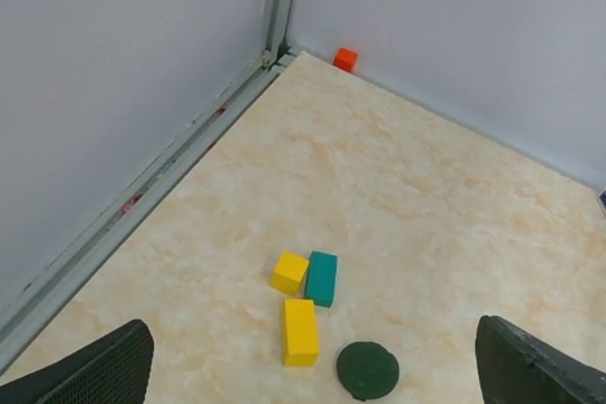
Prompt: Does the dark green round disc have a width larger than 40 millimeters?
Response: yes

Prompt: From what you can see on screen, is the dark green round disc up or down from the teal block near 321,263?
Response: down

